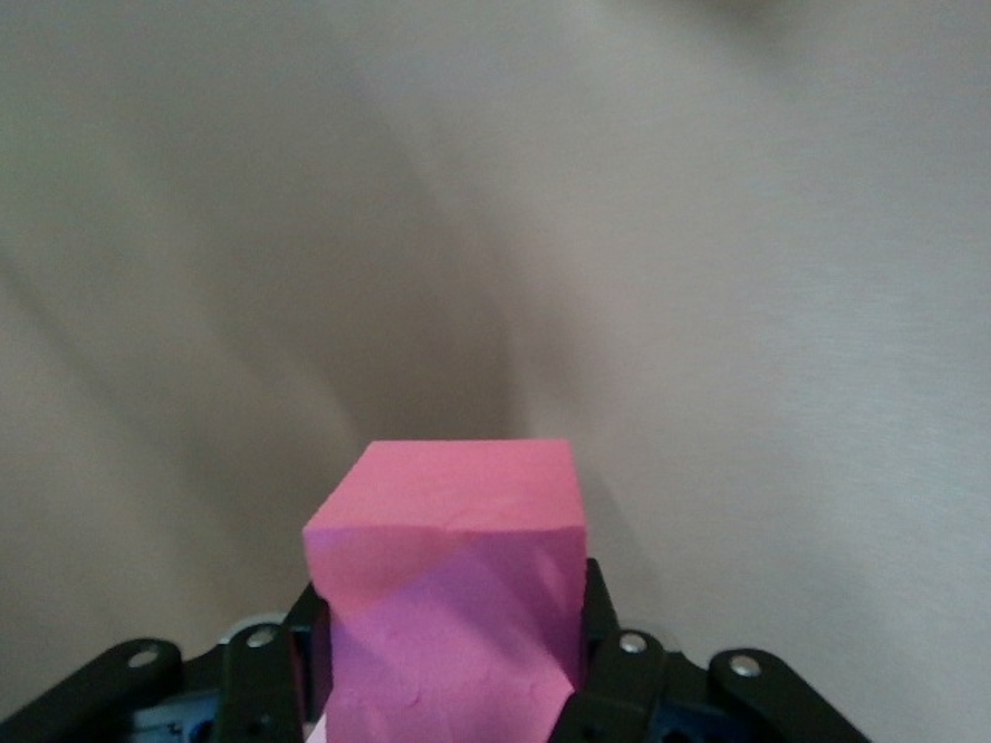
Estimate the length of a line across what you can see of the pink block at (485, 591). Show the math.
True size ≈ 5.8 cm
Endpoints: (318, 591), (582, 591)
Apparent size = 582 - 318 = 264 px
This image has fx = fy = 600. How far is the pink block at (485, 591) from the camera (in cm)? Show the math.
Distance = focal length × true size / apparent size = 600 × 5.8 / 264 = 13.2 cm
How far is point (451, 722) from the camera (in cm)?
13.1
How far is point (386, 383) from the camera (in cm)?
23.7
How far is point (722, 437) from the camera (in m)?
0.21
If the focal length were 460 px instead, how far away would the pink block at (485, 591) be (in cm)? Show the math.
Distance = focal length × true size / apparent size = 460 × 5.8 / 264 = 10.1 cm
